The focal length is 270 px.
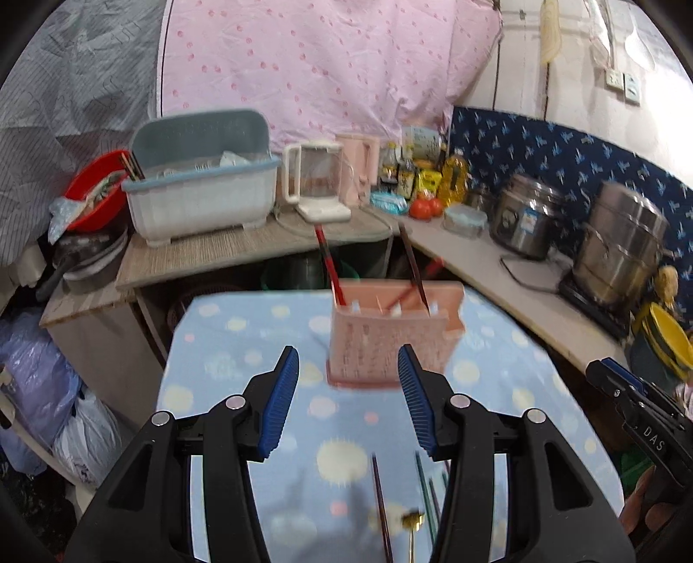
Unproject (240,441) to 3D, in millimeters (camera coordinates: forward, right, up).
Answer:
(63, -31, -46)

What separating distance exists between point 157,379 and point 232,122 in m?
0.80

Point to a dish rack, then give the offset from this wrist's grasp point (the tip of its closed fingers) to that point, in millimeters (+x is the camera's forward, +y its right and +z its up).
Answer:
(198,190), offset (382, -337, 241)

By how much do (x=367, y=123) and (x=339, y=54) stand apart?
1.040ft

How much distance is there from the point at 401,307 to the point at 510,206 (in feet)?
2.18

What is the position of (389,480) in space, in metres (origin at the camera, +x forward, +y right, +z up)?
(0.251, 0.050, -0.240)

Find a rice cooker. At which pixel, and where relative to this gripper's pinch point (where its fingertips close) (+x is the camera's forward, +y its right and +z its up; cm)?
(524,216), offset (57.7, 57.4, 24.5)

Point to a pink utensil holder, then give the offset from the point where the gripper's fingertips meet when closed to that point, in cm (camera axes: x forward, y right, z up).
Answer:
(390, 338), offset (18.9, 5.3, -3.5)

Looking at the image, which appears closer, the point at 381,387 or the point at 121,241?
the point at 381,387

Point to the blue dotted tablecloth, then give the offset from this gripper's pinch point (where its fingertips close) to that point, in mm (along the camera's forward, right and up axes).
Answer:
[242,356], offset (265, -169, -86)

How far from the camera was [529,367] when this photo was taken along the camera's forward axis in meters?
0.41

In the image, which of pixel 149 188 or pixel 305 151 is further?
pixel 305 151

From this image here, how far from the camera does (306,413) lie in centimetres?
32.5

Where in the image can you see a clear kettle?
(320, 182)

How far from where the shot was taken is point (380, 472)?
0.857 ft

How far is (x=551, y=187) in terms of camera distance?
64.7 centimetres

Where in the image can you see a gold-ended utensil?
[412,523]

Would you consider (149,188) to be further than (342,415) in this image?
Yes

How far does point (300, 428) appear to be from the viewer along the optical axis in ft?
1.00

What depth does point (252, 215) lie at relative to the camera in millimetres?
642

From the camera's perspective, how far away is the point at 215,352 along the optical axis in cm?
39.1

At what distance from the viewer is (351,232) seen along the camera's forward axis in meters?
0.70

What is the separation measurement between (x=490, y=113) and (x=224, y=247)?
4.023 feet
